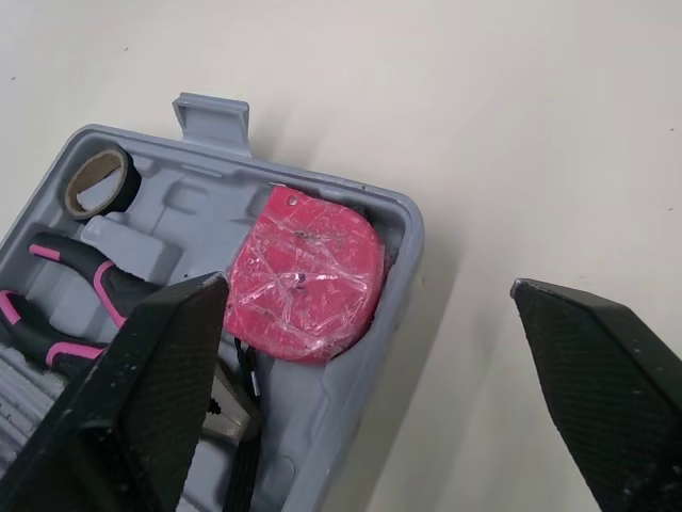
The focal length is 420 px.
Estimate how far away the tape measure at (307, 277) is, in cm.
14.3
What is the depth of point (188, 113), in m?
0.175
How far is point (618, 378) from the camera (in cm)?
6.5
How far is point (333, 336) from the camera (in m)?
0.132
